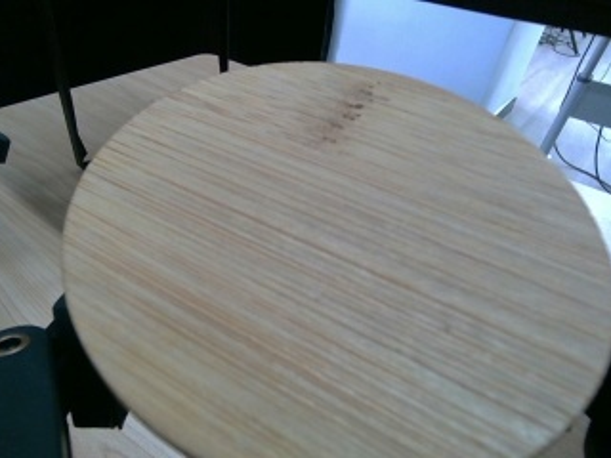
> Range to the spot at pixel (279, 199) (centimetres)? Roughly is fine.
Depth: 7 centimetres.
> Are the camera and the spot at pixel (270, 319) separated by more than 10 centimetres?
No
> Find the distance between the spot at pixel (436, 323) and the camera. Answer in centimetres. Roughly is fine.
6 centimetres or so.
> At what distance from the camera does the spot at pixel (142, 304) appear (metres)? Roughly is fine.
About 0.06 metres from the camera.
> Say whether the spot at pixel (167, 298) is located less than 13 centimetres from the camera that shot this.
Yes
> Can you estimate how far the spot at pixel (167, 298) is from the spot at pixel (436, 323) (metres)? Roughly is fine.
It's about 0.04 metres.
